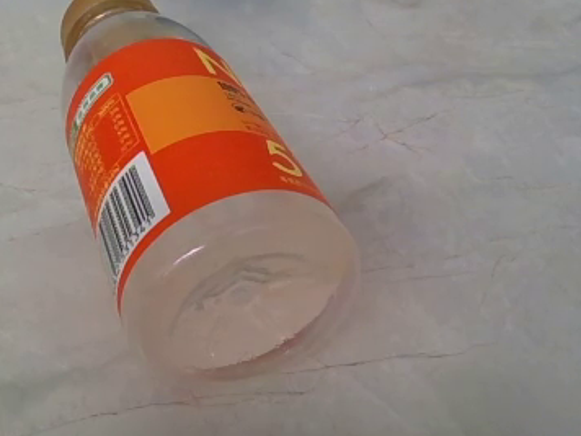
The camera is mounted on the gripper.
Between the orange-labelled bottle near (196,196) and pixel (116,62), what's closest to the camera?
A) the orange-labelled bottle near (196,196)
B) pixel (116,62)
A) the orange-labelled bottle near (196,196)
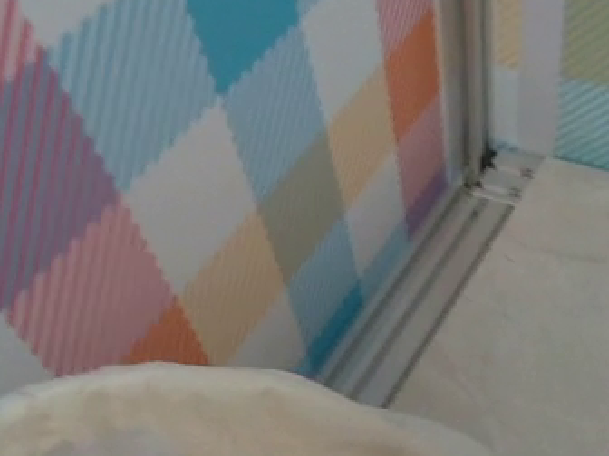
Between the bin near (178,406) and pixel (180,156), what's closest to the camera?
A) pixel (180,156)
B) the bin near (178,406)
B) the bin near (178,406)
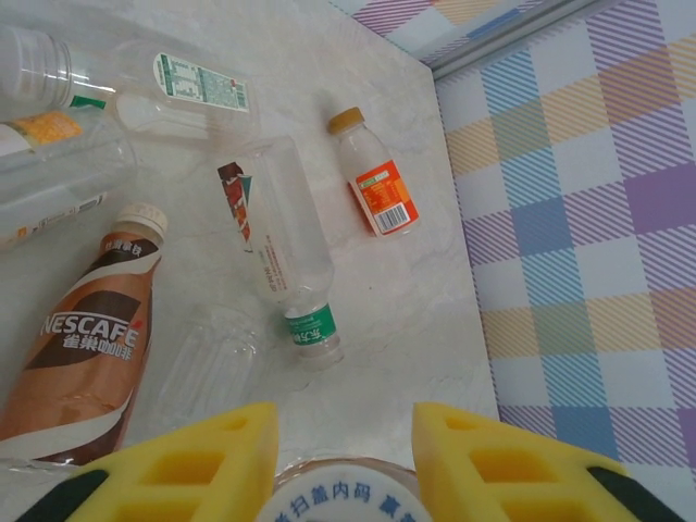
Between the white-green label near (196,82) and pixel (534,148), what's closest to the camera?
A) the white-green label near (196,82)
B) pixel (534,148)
A) the white-green label near (196,82)
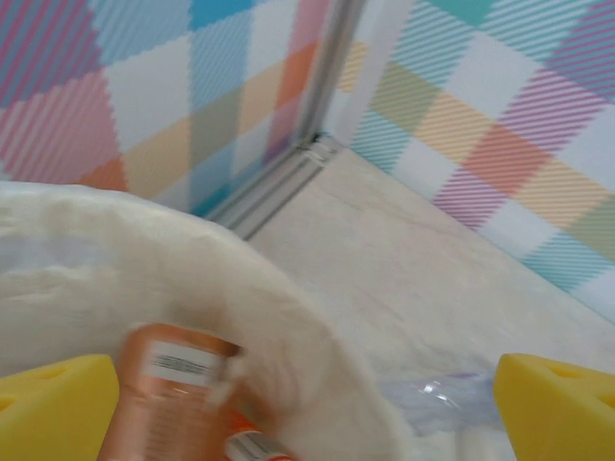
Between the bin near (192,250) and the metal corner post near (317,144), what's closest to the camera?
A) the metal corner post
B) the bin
B) the bin
